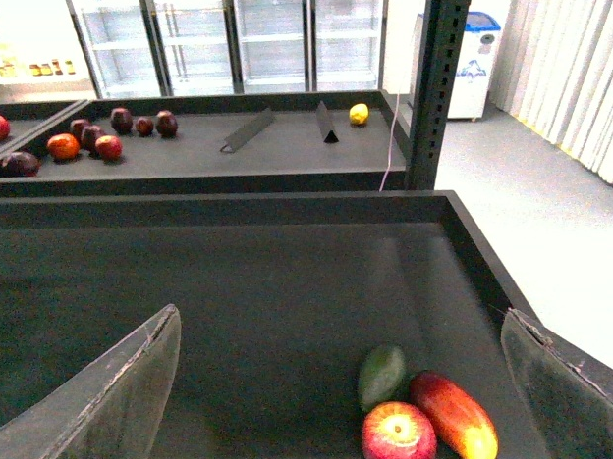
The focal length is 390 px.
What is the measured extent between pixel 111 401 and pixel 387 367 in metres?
0.476

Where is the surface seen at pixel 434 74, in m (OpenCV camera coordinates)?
(0.241, -0.293, 0.734)

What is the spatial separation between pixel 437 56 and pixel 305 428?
659mm

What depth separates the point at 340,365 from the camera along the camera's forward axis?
55.9 centimetres

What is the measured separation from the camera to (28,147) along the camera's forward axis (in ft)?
3.875

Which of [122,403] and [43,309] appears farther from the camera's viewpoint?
[43,309]

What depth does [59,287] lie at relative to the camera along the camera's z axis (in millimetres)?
715

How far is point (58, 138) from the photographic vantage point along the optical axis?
120.8 centimetres

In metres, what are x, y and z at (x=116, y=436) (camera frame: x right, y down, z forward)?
(-0.035, 0.039, 0.072)

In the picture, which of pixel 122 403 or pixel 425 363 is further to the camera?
pixel 425 363

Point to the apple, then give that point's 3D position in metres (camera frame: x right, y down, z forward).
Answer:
(397, 434), at (0.097, 0.219, 0.410)

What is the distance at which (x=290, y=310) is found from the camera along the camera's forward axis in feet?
2.158

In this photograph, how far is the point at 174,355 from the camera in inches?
3.78

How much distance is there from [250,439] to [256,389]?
0.228ft

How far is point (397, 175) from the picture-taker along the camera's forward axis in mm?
939

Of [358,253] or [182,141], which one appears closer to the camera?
[358,253]

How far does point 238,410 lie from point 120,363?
0.482 metres

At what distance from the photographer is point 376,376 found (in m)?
0.492
